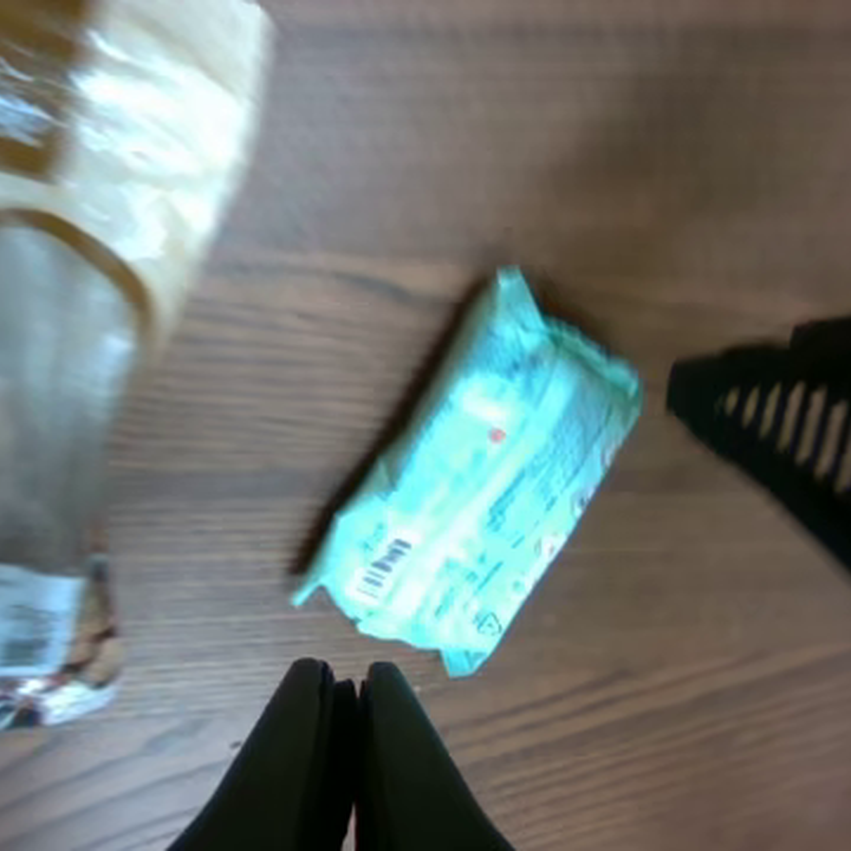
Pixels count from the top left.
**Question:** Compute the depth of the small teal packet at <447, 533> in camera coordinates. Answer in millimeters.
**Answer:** 264

